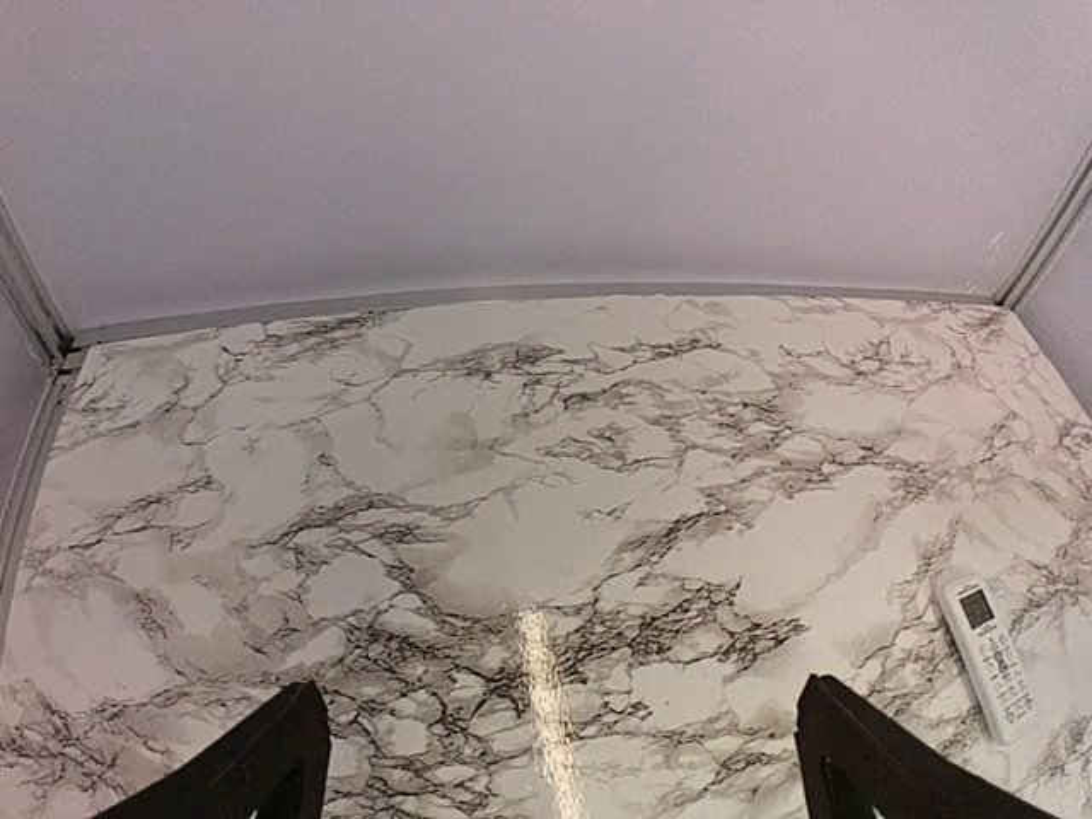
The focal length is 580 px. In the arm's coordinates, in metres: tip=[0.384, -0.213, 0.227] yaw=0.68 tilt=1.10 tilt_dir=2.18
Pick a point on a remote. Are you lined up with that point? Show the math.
Remote: pixel (983, 640)
Where the gripper would land if lowered vertically: (507, 782)
Error right in the picture ≈ 0.330 m
Error up in the picture ≈ 0.057 m
Picture right, in the arm's axes = (cos(yaw), sin(yaw)) = (cos(0.68), sin(0.68)) = (0.778, 0.629)
Picture up, in the arm's axes = (-sin(yaw), cos(yaw)) = (-0.629, 0.778)
Move = error right · picture right + error up · picture up = 0.330 · (0.778, 0.629) + 0.057 · (-0.629, 0.778) = (0.221, 0.252) m
New position = tip + move = (0.384, -0.213) + (0.221, 0.252) = (0.605, 0.039) m
Length of the move = √(0.221² + 0.252²) = 0.335 m
Lined up (within 0.02 m)? 0.335 ≥ 0.02, so no
